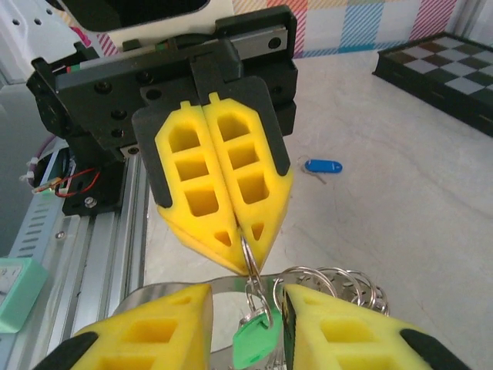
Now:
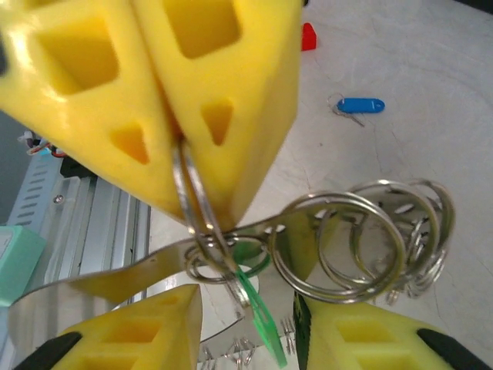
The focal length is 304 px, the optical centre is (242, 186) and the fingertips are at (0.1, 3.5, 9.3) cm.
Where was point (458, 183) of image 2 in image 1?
[396, 233]
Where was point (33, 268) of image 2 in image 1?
[35, 299]
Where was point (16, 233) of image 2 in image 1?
[26, 265]
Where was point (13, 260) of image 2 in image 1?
[21, 290]
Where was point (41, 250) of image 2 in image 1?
[44, 282]
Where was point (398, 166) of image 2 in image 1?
[352, 217]
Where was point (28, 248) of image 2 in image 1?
[34, 279]
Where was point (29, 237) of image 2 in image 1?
[35, 269]
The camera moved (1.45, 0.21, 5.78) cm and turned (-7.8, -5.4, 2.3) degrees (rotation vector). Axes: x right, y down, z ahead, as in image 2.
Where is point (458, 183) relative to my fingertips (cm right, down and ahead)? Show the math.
In image 1: (396, 233)
Lens distortion: small, but there's too little parallax to triangulate reliably
Depth by eye ≈ 25.7 cm
Right of the camera ≈ 18.5 cm
Down from the camera ≈ -0.2 cm
From the fingertips = (right, down, depth) - fingertips = (18.5, -0.2, 25.7) - (0.1, 3.5, 9.3) = (18.4, -3.7, 16.4) cm
Would the fingertips close on that exact spot? no
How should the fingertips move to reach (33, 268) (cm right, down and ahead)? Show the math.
In image 1: (35, 299)
Lens distortion: small
With the camera's turn undone = (35, 299) rotated by (7.8, 5.4, -2.3) degrees = (85, 256)
Disparity in x = 85 - 33 = 52 px
Pixels from centre = 85 - 242 = -157 px
Depth = (focal length × move right - pixels from centre × move ahead) / disparity = (304 × 1.45 - (-157) × 5.78) / 52 = (440.8 - (-907.46)) / 52 = 1348.26 / 52 = 25.9 cm
Right of the camera ≈ -18.1 cm
Down from the camera ≈ 7.2 cm
From the fingertips = (right, down, depth) - fingertips = (-18.1, 7.2, 25.9) - (0.1, 3.5, 9.3) = (-18.2, 3.7, 16.6) cm
Would the fingertips close on that exact spot? no
